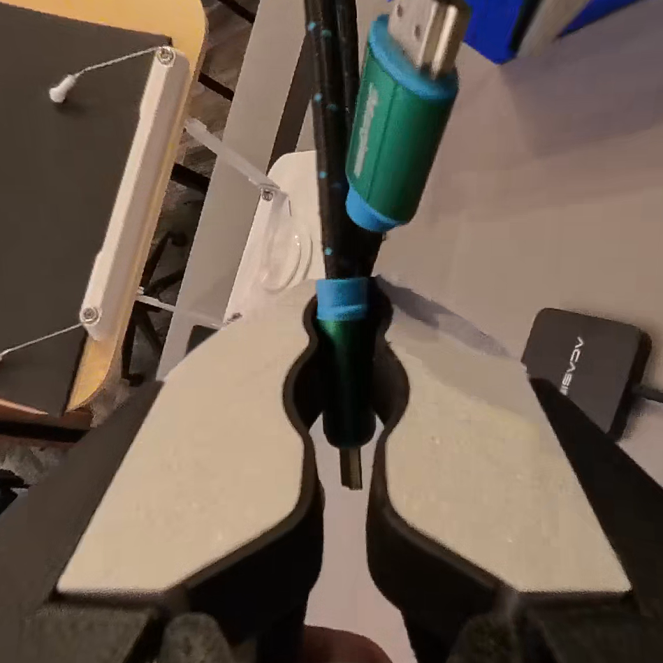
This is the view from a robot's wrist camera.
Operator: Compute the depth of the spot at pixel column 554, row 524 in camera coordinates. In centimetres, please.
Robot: 6.9 centimetres.
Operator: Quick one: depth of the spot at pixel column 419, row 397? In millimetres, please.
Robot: 89 millimetres.
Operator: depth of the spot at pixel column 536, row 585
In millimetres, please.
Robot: 63 millimetres.
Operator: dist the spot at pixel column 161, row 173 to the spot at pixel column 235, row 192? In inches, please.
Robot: 10.0 inches.
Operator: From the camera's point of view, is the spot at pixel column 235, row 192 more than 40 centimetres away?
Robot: Yep.
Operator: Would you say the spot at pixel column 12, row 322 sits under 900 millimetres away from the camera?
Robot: Yep.
